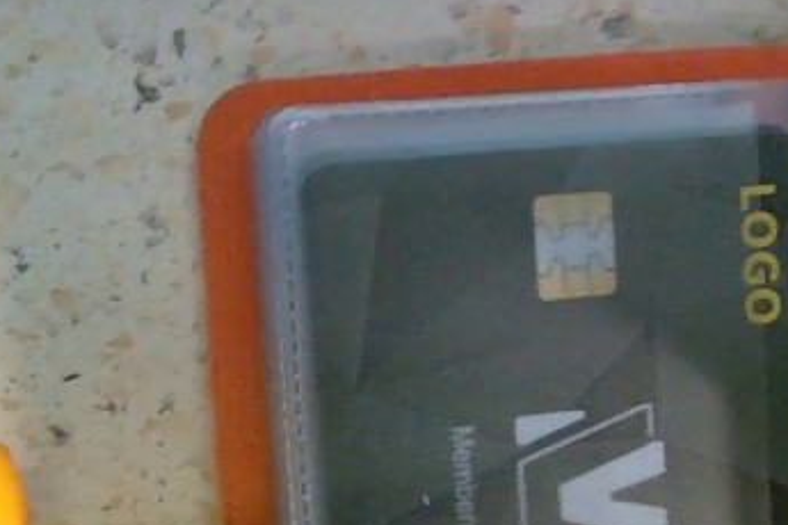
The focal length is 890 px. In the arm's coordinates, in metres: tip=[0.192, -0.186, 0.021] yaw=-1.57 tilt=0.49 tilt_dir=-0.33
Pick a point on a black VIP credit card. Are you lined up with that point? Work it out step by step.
Black VIP credit card: at (563, 338)
Going straight down, the gripper lands at: (449, 474)
Offset right in the picture ≈ 0.013 m
Offset up in the picture ≈ 0.015 m
Picture right, in the arm's axes = (cos(yaw), sin(yaw)) = (cos(-1.57), sin(-1.57)) = (0.001, -1.000)
Picture up, in the arm's axes = (-sin(yaw), cos(yaw)) = (1.000, 0.001)
Move = offset right * picture right + offset up * picture up = 0.013 * (0.001, -1.000) + 0.015 * (1.000, 0.001) = (0.015, -0.013) m
New position = tip + move = (0.192, -0.186) + (0.015, -0.013) = (0.207, -0.199) m
Distance to move = sqrt(0.015^2 + (-0.013)^2) = 0.01985 m
Lined up (within 0.02 m)? 0.01985 < 0.02, so yes
